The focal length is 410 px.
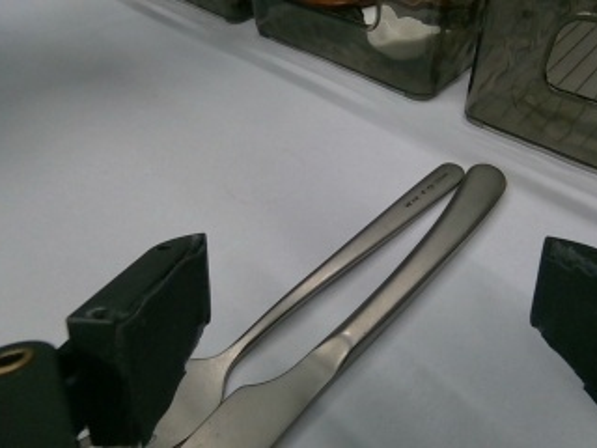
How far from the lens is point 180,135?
22.5 cm

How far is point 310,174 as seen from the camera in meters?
0.19

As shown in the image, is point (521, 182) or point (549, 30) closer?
point (549, 30)

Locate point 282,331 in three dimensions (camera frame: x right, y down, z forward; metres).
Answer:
(-0.005, 0.037, 0.141)

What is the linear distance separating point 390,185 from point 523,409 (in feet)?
0.33

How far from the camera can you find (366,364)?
130mm

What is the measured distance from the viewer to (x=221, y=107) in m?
0.24

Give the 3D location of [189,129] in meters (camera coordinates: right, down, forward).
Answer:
(-0.059, -0.052, 0.228)

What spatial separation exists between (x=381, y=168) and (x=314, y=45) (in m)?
0.12

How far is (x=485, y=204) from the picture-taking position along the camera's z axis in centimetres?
16.1

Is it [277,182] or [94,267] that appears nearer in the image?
[94,267]

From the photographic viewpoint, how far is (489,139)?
0.19 metres

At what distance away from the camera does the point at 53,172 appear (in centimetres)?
21.7

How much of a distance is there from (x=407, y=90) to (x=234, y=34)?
14.9cm

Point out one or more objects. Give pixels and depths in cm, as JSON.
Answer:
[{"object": "steel fork", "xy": [346, 260], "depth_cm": 15.6}]

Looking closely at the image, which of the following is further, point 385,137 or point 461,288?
point 385,137

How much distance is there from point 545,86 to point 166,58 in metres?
0.24

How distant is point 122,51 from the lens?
0.30 metres
